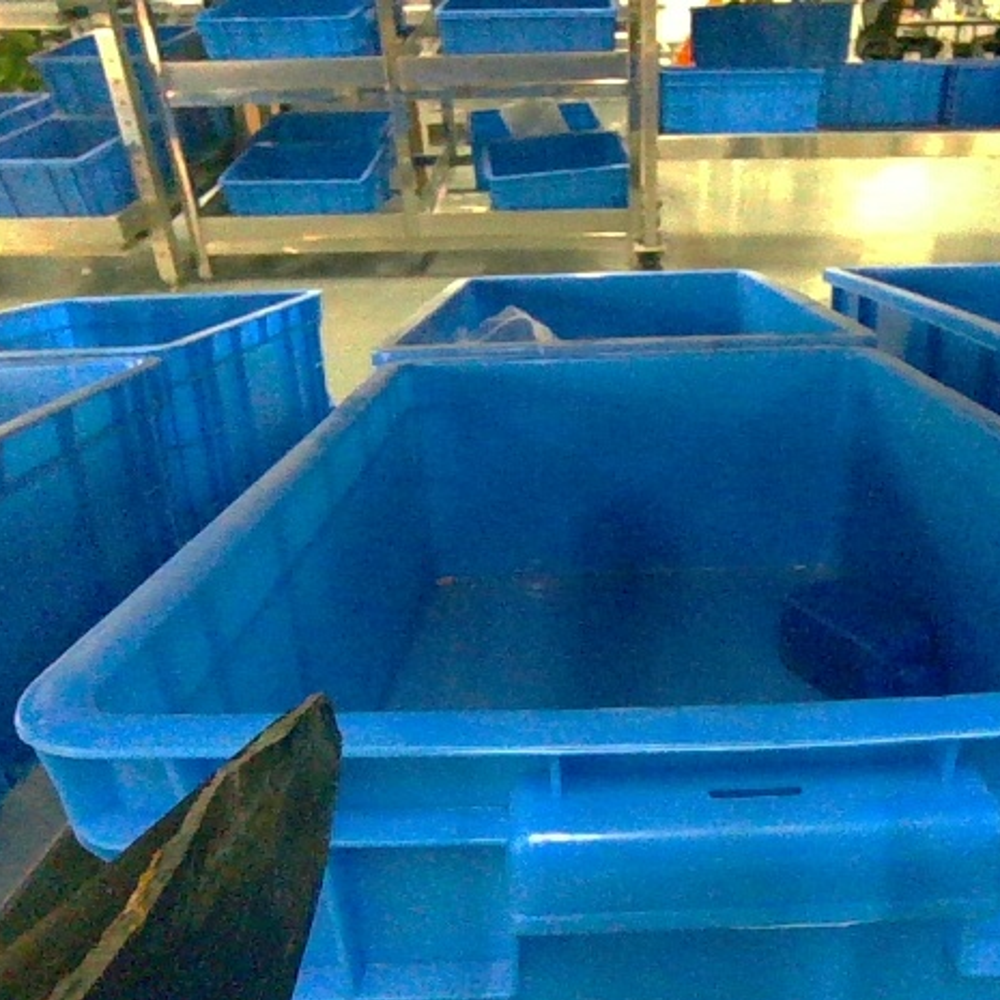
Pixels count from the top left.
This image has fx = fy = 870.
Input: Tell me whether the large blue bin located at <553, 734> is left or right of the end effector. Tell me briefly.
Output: left
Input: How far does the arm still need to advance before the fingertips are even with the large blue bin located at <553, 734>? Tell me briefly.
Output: About 5.4 cm, forward only.
